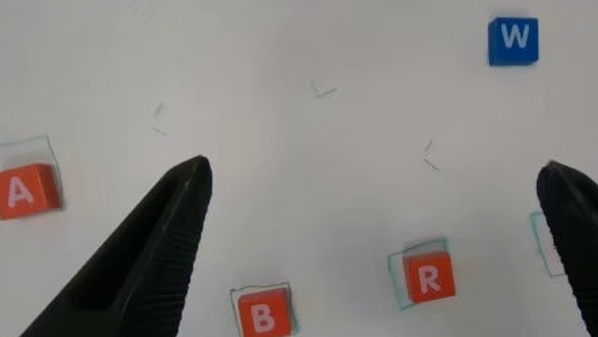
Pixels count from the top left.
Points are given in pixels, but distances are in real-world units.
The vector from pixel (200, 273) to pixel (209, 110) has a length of 0.109 m.
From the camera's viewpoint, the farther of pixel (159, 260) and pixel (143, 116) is pixel (143, 116).
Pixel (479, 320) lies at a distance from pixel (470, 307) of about 0.011 m.
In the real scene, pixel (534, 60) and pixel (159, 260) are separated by 0.290 m, point to point.
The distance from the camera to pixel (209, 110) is 0.301 m.
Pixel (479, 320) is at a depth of 0.294 m.
